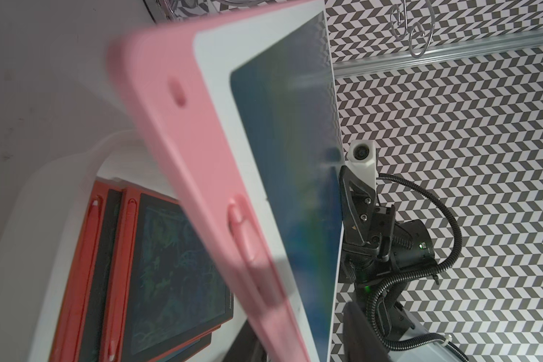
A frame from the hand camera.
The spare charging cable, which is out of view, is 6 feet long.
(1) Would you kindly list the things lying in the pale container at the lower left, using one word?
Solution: Tablets
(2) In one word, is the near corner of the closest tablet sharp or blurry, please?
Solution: Blurry
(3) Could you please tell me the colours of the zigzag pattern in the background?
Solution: Grey, black and white
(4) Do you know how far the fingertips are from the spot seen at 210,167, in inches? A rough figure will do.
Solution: 3 inches.
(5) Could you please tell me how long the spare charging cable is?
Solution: 6 feet
